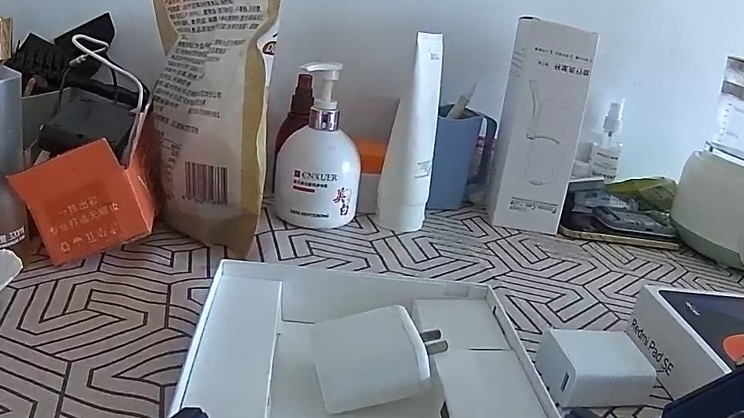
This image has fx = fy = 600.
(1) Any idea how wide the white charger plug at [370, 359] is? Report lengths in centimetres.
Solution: Just about 7.0 centimetres.
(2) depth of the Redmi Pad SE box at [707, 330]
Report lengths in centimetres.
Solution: 35.9 centimetres.
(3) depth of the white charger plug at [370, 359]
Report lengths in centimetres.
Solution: 29.5 centimetres.
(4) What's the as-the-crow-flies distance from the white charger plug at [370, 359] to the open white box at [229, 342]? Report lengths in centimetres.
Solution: ~7.1 centimetres
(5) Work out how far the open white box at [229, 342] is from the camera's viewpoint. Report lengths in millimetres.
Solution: It's 294 millimetres away.
